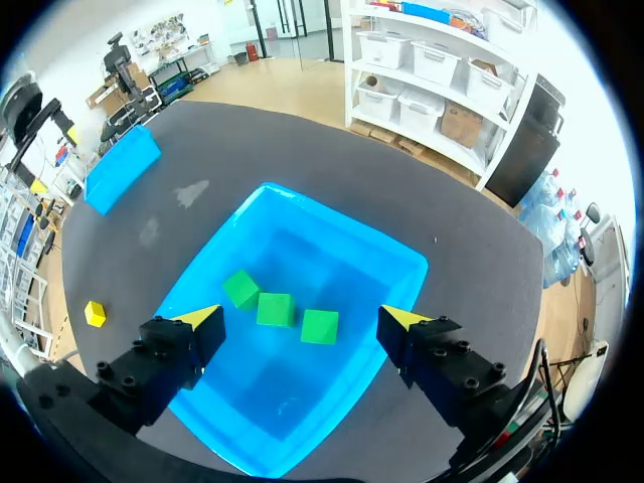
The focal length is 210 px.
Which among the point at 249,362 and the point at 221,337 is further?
the point at 249,362

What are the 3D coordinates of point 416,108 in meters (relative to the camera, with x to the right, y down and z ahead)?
(0.654, -0.778, 1.015)

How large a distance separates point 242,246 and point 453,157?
1.41 m

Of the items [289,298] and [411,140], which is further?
[411,140]

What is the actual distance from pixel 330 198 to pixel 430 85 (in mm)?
1165

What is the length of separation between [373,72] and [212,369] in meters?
1.49

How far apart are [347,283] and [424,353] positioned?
154 millimetres

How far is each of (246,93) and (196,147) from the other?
7.637 feet

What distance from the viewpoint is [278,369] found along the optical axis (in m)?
0.18

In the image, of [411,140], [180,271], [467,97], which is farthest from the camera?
[411,140]

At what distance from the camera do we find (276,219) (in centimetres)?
24.2

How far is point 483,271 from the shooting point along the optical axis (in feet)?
0.66

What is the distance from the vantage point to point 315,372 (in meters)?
0.17

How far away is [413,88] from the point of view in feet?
3.49

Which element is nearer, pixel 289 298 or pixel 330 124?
pixel 289 298

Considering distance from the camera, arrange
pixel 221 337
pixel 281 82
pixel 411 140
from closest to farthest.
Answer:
pixel 221 337 → pixel 411 140 → pixel 281 82

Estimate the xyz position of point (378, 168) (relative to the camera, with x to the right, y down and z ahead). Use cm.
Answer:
(10.3, -9.9, 29.5)

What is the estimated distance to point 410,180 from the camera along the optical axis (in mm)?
279

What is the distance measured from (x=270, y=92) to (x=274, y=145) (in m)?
2.22

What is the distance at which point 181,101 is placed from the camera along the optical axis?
57.8cm

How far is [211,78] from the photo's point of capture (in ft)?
8.96

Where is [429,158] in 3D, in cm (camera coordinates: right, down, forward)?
(83.3, -53.2, 124.4)

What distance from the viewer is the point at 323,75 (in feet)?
6.89
